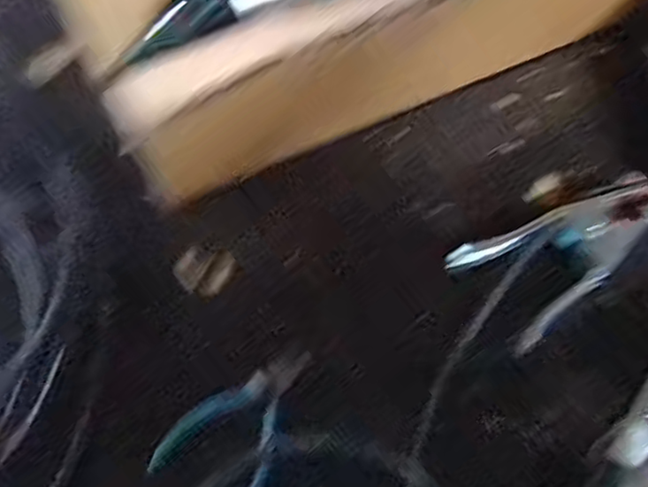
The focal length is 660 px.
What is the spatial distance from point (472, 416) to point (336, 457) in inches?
3.83

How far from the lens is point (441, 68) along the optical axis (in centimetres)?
53.6

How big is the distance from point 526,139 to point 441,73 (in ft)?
0.285

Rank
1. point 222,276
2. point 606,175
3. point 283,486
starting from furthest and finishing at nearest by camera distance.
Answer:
point 606,175 > point 222,276 > point 283,486

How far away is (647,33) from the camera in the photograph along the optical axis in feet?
1.682

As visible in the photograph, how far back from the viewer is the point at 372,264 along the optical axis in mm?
531

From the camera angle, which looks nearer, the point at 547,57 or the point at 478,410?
the point at 478,410

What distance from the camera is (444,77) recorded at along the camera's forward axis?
1.762 ft

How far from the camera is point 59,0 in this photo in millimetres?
436

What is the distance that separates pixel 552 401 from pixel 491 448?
5.2cm

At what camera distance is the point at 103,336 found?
0.450 m

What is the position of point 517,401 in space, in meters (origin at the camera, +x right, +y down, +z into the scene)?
(0.132, 0.108, 0.445)

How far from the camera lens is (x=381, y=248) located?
53.6cm

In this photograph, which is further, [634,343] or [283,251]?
[283,251]

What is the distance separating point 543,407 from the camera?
0.440 meters

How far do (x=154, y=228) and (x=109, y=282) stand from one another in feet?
0.177

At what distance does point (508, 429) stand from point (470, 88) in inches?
10.62

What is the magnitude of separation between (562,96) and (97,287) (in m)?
0.385

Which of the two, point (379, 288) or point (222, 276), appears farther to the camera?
point (379, 288)

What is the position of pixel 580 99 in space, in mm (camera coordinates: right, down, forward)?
(204, -114, 529)

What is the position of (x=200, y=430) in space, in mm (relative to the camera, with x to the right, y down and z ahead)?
(-81, 123, 428)

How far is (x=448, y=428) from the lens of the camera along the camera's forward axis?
44.3 centimetres

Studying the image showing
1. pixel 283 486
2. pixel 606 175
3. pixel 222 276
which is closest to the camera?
pixel 283 486
